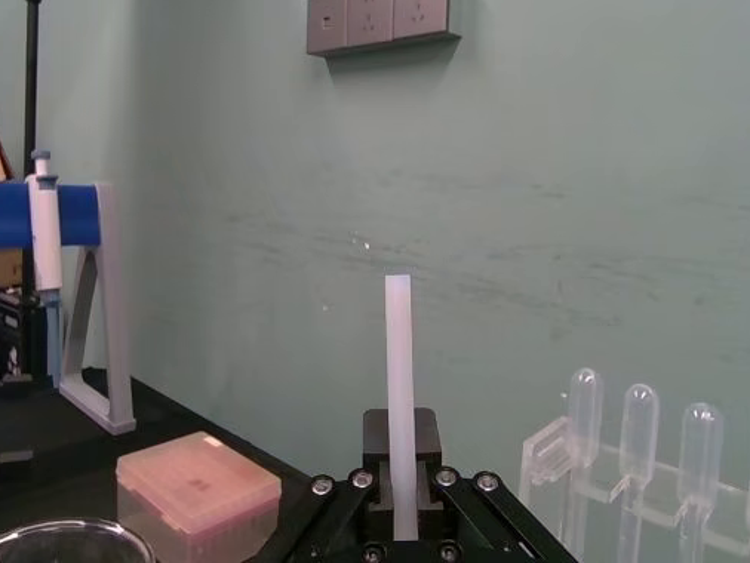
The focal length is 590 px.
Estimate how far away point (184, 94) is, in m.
1.233
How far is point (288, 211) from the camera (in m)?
1.008
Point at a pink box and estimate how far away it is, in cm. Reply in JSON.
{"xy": [205, 507], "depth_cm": 42.3}
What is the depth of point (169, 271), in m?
1.275
